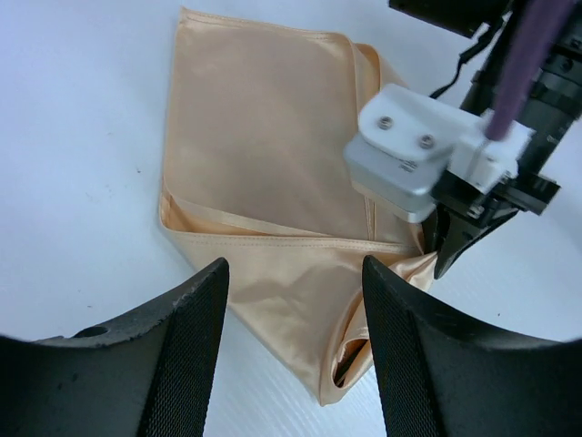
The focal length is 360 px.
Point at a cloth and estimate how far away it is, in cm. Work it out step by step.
Position in the image: (267, 99)
Edges: (160, 197), (405, 222)
Apparent size = √((405 − 160)² + (222 − 197)²) = 246 px
True size ≈ 19.2 cm
Depth = focal length × true size / apparent size = 360 × 19.2 / 246 = 28.1 cm
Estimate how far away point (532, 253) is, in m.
0.323
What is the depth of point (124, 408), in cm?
6.2
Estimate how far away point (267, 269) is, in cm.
26.1
